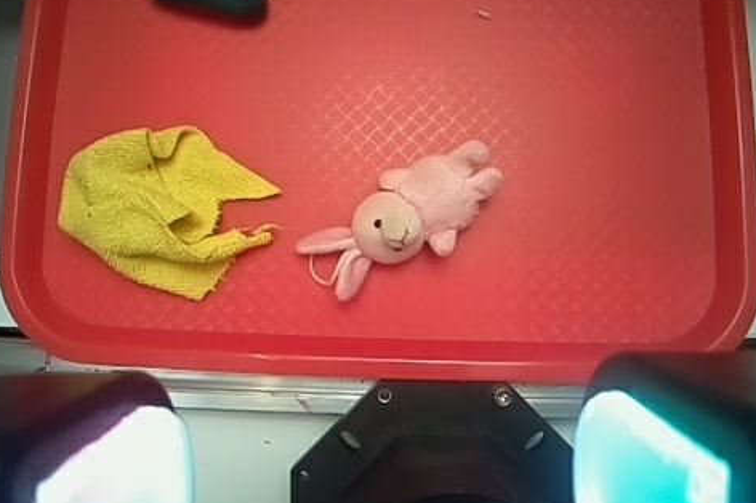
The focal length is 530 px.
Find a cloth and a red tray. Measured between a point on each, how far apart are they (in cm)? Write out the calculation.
Cloth: at (149, 207), depth ≈ 28.6 cm
Red tray: at (406, 335), depth ≈ 28.8 cm
Gap in the image plane ≈ 15.6 cm
Depth gap = 28.8 − 28.6 = 0.2 cm
Straight-line distance = √(gap in the image plane² + depth gap²) = √(15.6² + 0.2²) = 15.6 cm
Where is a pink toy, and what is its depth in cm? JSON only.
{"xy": [406, 213], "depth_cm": 27.6}
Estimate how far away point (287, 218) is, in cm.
29.5
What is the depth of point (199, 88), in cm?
30.3
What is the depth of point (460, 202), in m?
0.280
